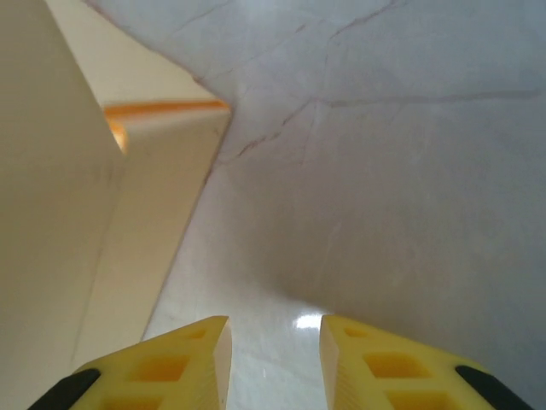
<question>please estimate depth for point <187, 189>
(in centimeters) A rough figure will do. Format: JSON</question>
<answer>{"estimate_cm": 10}</answer>
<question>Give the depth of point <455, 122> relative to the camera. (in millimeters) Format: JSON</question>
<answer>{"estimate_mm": 69}</answer>
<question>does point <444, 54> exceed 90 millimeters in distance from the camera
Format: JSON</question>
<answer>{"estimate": false}</answer>
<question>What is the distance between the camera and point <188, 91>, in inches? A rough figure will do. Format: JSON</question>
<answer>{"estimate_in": 4}</answer>
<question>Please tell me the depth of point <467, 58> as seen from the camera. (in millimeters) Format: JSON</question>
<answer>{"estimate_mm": 66}</answer>
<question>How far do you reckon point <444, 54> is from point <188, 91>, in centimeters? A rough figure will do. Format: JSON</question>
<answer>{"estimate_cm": 6}</answer>
